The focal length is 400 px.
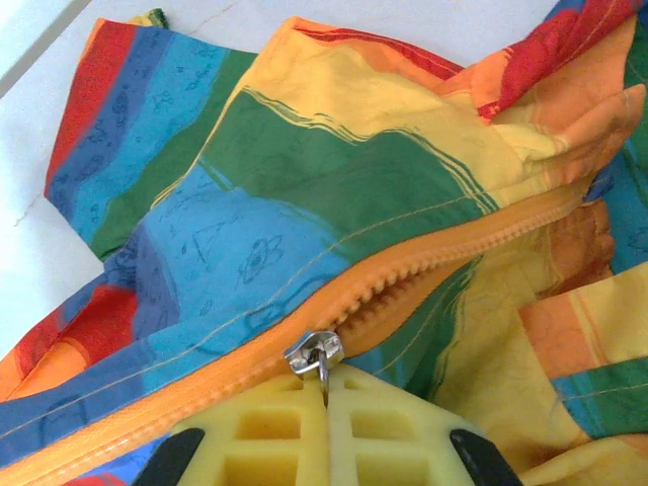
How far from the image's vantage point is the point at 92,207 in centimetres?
32.1

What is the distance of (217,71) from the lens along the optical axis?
323 millimetres

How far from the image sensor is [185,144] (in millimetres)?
312

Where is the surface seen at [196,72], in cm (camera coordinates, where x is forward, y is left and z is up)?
(33.2, 10.5, 14.3)

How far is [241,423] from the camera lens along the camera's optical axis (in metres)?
0.068

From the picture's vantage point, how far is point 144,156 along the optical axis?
32.8 centimetres

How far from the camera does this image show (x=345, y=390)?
77mm

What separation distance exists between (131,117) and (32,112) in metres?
0.179

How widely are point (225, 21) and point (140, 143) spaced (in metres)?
0.130

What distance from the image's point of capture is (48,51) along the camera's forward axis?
463mm

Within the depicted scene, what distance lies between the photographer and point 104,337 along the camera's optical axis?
0.267 metres

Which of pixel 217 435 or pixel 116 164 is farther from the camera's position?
pixel 116 164

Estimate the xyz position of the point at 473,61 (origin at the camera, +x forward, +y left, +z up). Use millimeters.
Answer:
(237, -91, 109)

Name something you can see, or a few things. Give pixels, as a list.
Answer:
- orange zipper (446, 253)

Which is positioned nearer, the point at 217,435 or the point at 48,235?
the point at 217,435

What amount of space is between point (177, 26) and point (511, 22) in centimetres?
29.4

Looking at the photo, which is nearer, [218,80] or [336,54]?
[336,54]

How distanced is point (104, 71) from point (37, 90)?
0.138 metres
